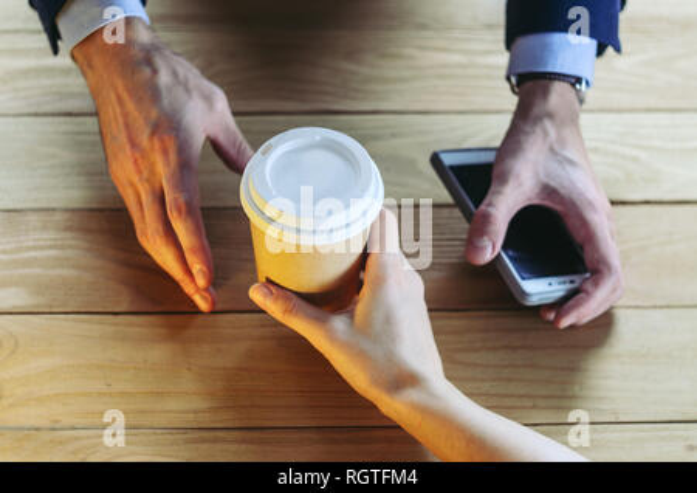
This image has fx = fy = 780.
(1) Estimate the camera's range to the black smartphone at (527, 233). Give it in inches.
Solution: 23.6
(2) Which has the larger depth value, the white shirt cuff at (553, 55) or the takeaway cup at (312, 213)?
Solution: white shirt cuff
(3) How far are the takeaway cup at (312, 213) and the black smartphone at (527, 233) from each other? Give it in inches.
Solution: 8.7
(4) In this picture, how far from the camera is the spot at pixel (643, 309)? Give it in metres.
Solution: 0.603
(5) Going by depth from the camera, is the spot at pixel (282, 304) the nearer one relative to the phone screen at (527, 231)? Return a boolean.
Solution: true
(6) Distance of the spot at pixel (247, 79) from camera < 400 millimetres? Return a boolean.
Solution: false
